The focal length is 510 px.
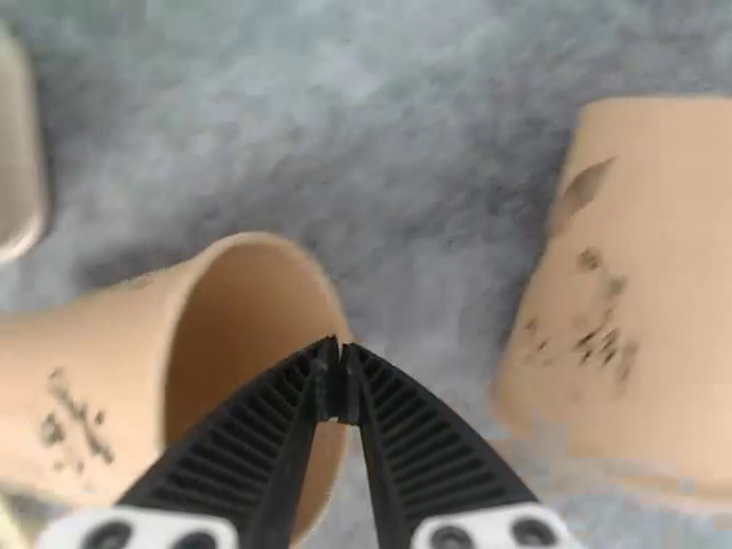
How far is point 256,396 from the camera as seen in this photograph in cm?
10.3

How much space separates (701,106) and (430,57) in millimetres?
69

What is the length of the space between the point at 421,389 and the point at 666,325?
0.053m

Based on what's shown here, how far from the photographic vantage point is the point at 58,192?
0.504ft

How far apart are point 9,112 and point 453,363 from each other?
0.493 feet

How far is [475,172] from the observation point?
0.506ft

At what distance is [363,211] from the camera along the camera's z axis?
0.157m

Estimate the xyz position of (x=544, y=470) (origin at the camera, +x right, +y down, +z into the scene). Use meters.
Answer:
(0.061, 0.072, 0.190)

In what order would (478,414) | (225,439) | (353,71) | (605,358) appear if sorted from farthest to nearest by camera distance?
1. (478,414)
2. (353,71)
3. (605,358)
4. (225,439)

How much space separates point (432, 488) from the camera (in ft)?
0.277

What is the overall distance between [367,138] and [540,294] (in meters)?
0.066

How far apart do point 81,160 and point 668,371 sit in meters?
0.162

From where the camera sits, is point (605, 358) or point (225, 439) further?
point (605, 358)

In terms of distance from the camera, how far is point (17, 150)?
0.144 metres

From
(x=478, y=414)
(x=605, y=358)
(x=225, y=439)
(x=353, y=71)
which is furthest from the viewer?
(x=478, y=414)

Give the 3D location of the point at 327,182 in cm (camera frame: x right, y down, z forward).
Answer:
(-1.5, -2.8, 15.4)

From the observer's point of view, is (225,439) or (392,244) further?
(392,244)

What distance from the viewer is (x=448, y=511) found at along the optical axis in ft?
0.264

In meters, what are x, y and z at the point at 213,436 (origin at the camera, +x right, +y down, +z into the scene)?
(-0.029, 0.029, 0.093)

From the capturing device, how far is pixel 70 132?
0.148 meters

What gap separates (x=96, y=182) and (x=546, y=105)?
0.437ft

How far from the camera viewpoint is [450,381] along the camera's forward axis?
0.176m

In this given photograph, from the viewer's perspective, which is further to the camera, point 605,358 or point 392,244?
point 392,244
